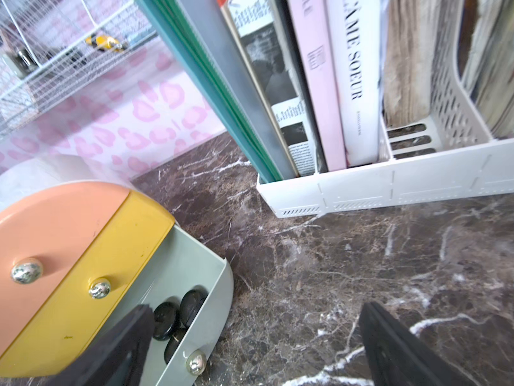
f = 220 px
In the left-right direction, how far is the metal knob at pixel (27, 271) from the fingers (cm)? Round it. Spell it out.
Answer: left: twenty-two centimetres
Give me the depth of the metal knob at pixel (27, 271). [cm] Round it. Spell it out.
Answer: twenty-one centimetres
